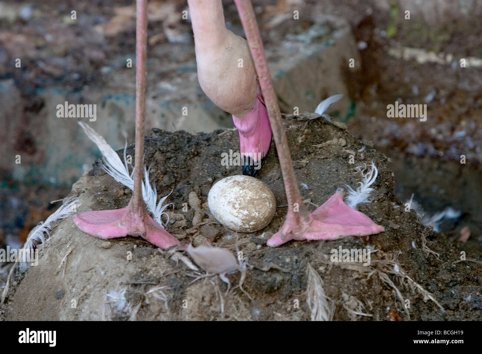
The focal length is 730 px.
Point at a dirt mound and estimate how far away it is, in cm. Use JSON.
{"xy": [270, 270], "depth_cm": 63.6}
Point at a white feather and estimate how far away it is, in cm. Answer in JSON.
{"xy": [125, 174], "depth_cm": 76.9}
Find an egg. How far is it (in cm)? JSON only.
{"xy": [242, 203], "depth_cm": 68.4}
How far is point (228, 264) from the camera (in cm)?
62.2
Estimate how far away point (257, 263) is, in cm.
64.1
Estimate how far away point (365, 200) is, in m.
0.716
